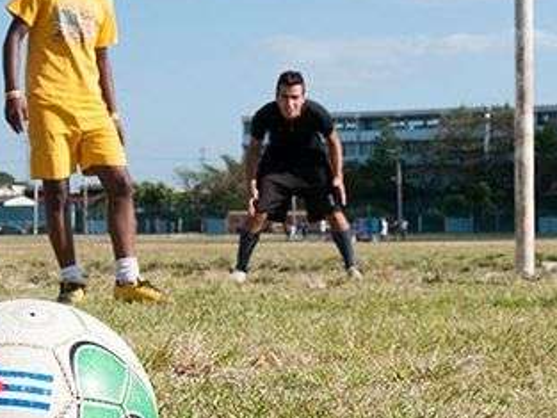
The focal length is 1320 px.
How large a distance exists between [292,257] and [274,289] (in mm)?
13174

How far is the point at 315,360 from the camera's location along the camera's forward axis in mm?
4751

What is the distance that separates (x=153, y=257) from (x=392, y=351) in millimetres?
17623

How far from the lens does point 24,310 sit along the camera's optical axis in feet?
7.90

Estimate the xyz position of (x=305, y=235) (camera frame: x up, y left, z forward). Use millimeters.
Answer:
(-1526, -1528, 75420)

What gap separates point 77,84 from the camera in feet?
26.3

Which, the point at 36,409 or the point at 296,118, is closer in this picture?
the point at 36,409

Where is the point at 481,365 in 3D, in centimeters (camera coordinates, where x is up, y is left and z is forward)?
(-55, -71, 460)

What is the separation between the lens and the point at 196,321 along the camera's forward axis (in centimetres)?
629

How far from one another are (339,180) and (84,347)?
957cm

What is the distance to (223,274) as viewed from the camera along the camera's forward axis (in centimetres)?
1229

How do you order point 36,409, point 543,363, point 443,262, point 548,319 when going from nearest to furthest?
point 36,409
point 543,363
point 548,319
point 443,262

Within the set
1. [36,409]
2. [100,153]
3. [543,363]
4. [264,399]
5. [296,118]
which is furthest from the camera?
[296,118]

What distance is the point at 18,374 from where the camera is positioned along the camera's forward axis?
2.25 meters

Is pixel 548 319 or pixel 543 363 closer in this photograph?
pixel 543 363

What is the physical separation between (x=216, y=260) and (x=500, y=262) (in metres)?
4.69

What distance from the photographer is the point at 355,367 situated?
179 inches

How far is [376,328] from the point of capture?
5852 millimetres

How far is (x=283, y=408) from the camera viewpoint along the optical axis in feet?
11.7

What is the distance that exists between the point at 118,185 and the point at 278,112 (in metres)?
3.84

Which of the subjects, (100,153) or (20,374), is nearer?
(20,374)

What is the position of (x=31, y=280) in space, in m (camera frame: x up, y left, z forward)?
(-0.60, 2.07, 11.07)

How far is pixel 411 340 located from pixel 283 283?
16.2ft
